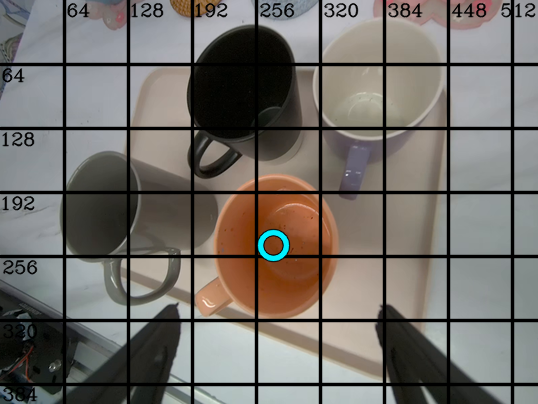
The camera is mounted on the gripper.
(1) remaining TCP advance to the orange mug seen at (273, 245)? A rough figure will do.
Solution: 13 centimeters
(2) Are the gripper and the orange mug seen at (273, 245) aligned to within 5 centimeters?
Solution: no
